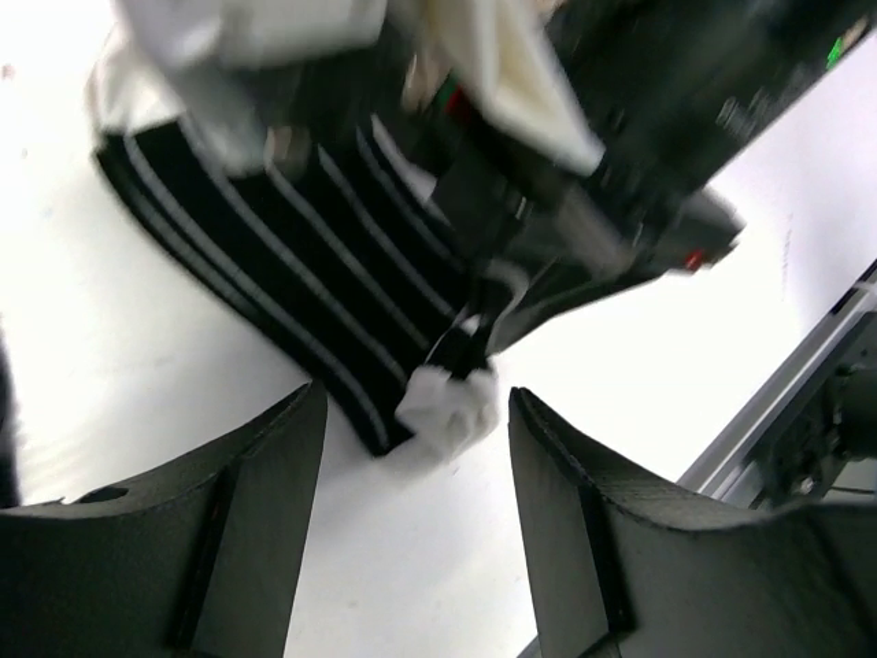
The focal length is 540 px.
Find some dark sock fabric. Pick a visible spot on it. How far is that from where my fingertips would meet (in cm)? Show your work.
Where the fingertips would meet: pixel (415, 396), depth ≈ 14.9 cm
Dark sock fabric: pixel (333, 261), depth ≈ 19.6 cm
Forward = object depth - fingertip depth = 19.6 - 14.9 = 4.7 cm
Right of the fingertips ≈ -3.2 cm
Down from the fingertips ≈ -4.4 cm
Straight-line distance = sqrt(forward^2 + right^2 + down^2) = sqrt(4.7^2 + (-3.2)^2 + (-4.4)^2) = 7.2 cm
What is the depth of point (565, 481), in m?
0.085
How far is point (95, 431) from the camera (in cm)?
16.1
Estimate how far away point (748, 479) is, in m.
0.337
